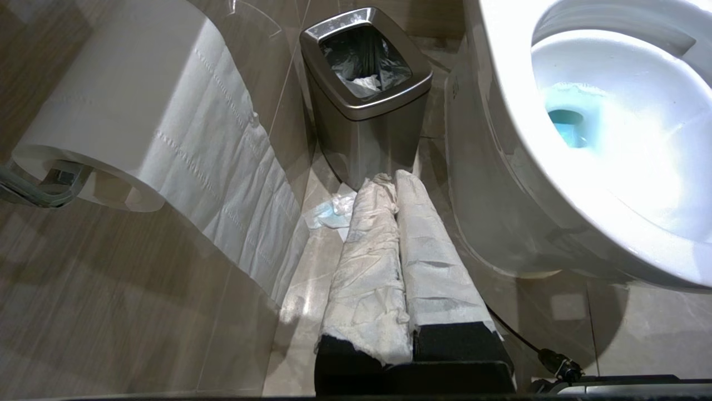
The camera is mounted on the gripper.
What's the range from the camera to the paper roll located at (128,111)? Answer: 170 mm
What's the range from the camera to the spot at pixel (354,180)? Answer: 798 mm
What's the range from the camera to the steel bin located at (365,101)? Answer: 597 mm
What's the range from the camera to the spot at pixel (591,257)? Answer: 390 mm
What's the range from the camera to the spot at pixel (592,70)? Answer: 584 mm
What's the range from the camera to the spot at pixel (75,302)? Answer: 248 mm
